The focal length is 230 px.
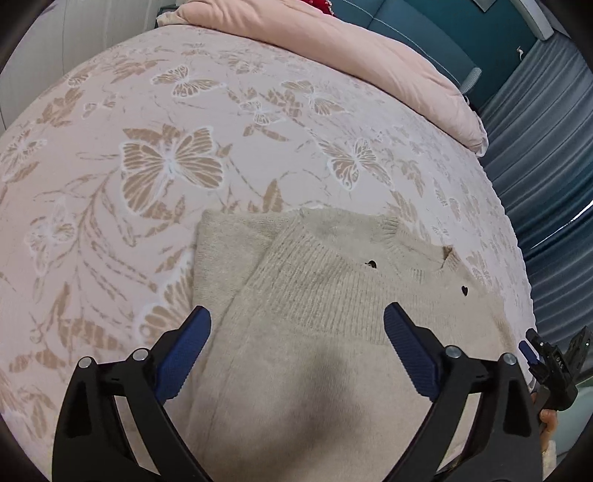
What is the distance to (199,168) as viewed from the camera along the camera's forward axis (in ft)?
0.708

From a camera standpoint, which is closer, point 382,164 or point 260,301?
point 260,301

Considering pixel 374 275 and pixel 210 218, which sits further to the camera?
pixel 374 275

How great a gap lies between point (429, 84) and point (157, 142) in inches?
48.79

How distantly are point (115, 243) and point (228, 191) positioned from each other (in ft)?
0.395

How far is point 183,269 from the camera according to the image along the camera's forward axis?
16.5cm

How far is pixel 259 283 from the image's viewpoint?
0.161m

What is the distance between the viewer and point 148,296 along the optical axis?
14.2 cm

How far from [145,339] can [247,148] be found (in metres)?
0.230

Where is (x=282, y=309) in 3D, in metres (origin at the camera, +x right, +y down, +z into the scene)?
(-0.010, 0.049, 0.159)

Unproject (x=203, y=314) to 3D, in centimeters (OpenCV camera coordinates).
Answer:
(-4.6, 3.6, 10.2)

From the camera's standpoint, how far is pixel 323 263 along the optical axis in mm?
186

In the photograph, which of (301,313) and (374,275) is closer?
(301,313)

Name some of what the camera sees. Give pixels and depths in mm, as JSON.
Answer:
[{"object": "butterfly bedspread", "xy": [167, 130], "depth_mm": 220}, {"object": "rolled duvet", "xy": [334, 48], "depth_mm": 558}, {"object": "folded sweater", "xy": [334, 297], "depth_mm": 180}]

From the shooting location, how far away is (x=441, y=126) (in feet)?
2.940

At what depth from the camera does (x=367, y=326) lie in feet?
0.590

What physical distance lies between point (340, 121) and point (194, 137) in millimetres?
288

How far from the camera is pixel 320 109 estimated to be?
0.389 meters
